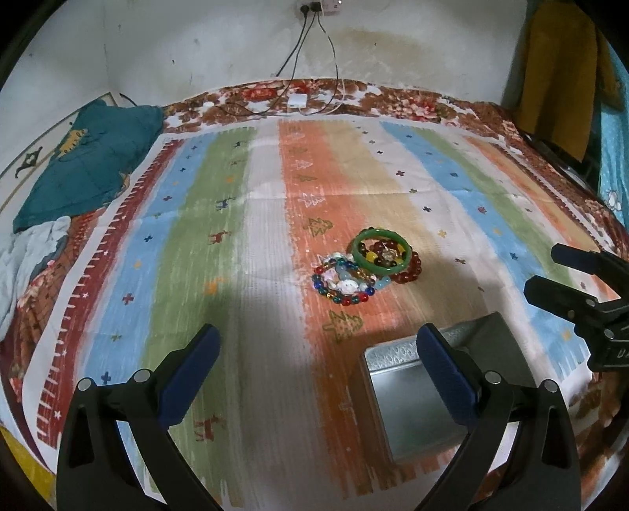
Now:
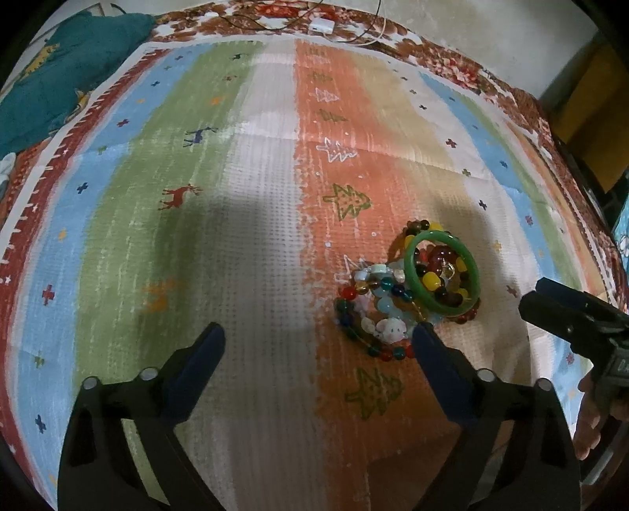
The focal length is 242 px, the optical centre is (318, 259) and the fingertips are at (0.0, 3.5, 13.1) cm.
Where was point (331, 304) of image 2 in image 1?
[310, 278]
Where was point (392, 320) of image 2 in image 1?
[346, 280]
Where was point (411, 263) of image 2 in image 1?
[356, 249]
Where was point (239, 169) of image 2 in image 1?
[252, 218]
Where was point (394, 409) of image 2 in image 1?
[359, 336]
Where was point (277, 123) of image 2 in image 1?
[271, 189]
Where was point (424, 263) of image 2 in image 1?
[368, 249]
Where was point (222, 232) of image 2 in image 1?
[246, 251]
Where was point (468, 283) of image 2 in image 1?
[405, 256]
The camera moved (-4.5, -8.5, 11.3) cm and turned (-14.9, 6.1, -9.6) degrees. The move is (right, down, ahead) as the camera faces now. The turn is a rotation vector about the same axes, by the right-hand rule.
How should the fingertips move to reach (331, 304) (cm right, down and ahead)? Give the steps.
Same point in image 1: (310, 278)
Lens distortion: small
With the camera's turn undone = (310, 278) rotated by (14.9, -6.1, 9.6) degrees = (286, 211)
Shift in y = 211 - 304 = -93 px
Pixels from centre = 211 - 259 = -48 px
Depth = (focal length · move down - pixels from centre · move ahead) / shift = (242 · (-8.5) - (-48) · 11.3) / (-93) = (-2057 - (-542.4)) / (-93) = -1514.6 / (-93) = 16.3 cm
Right of the camera = (x - centre x) · depth / focal length = (331 - 318) · 16.3 / 242 = 0.9 cm
Down from the camera = (y - centre y) · depth / focal length = (304 - 259) · 16.3 / 242 = 3.0 cm
From the fingertips = (right, down, depth) - fingertips = (0.9, 3.0, 16.3) - (0.0, 3.5, 13.1) = (0.9, -0.5, 3.2) cm
Between the fingers? no
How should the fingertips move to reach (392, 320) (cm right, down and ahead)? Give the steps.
Same point in image 1: (346, 280)
Lens distortion: small
With the camera's turn undone = (346, 280) rotated by (14.9, -6.1, 9.6) degrees = (322, 219)
Shift in y = 219 - 320 = -101 px
Pixels from centre = 219 - 259 = -40 px
Depth = (focal length · move down - pixels from centre · move ahead) / shift = (242 · (-8.5) - (-40) · 11.3) / (-101) = (-2057 - (-452)) / (-101) = -1605 / (-101) = 15.9 cm
Right of the camera ≈ 5.2 cm
Down from the camera ≈ 4.2 cm
From the fingertips = (right, down, depth) - fingertips = (5.2, 4.2, 15.9) - (0.0, 3.5, 13.1) = (5.2, 0.7, 2.8) cm
Between the fingers? no
